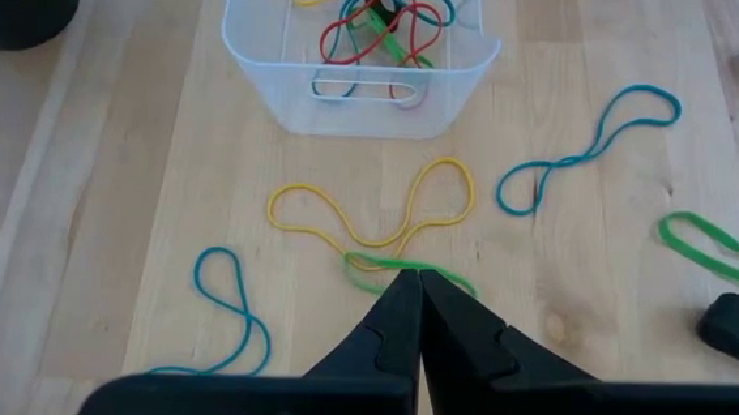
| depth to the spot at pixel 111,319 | 24.3 centimeters |
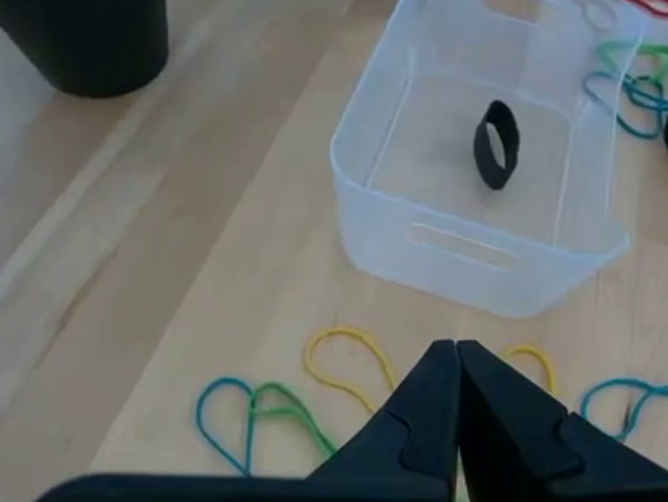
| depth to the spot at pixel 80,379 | 27.0 centimeters |
